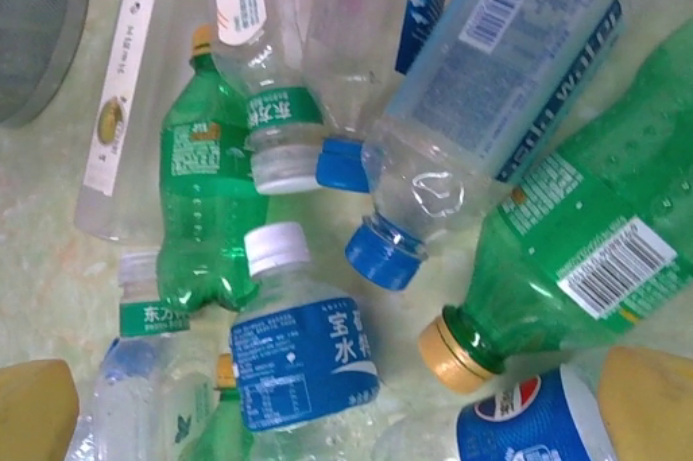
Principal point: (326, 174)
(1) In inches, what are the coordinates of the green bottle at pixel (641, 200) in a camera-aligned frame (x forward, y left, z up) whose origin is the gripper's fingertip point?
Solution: 2.5, -3.6, 1.1
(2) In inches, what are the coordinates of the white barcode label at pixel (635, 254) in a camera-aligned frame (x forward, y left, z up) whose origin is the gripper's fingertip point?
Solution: 2.5, -3.6, 0.5
